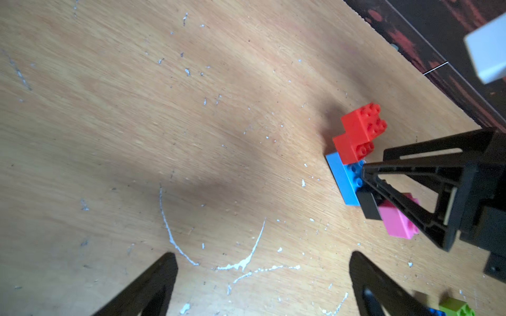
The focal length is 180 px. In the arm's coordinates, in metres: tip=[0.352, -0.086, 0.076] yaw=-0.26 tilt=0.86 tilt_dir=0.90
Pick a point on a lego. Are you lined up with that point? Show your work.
Lego: pixel (399, 226)
Going straight down, the gripper lands at: (224, 243)
Offset right in the picture ≈ 0.167 m
Offset up in the picture ≈ 0.012 m
Picture right, in the arm's axes = (cos(yaw), sin(yaw)) = (cos(-0.26), sin(-0.26)) = (0.966, -0.257)
Picture up, in the arm's axes = (-sin(yaw), cos(yaw)) = (0.257, 0.966)
Move = offset right · picture right + offset up · picture up = 0.167 · (0.966, -0.257) + 0.012 · (0.257, 0.966) = (0.164, -0.031) m
Goal = tip + move = (0.352, -0.086) + (0.164, -0.031) = (0.516, -0.117) m
Length of the move = √(0.164² + (-0.031)²) = 0.167 m
Lined up (within 0.02 m)? 0.167 ≥ 0.02, so no
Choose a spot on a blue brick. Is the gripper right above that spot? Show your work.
Blue brick: pixel (346, 172)
Going straight down, the gripper lands at: (224, 243)
Offset right in the picture ≈ 0.133 m
Offset up in the picture ≈ 0.067 m
Picture right, in the arm's axes = (cos(yaw), sin(yaw)) = (cos(-0.26), sin(-0.26)) = (0.966, -0.257)
Picture up, in the arm's axes = (-sin(yaw), cos(yaw)) = (0.257, 0.966)
Move = offset right · picture right + offset up · picture up = 0.133 · (0.966, -0.257) + 0.067 · (0.257, 0.966) = (0.146, 0.031) m
Goal = tip + move = (0.352, -0.086) + (0.146, 0.031) = (0.498, -0.055) m
Length of the move = √(0.146² + 0.031²) = 0.149 m
Lined up (within 0.02 m)? 0.149 ≥ 0.02, so no
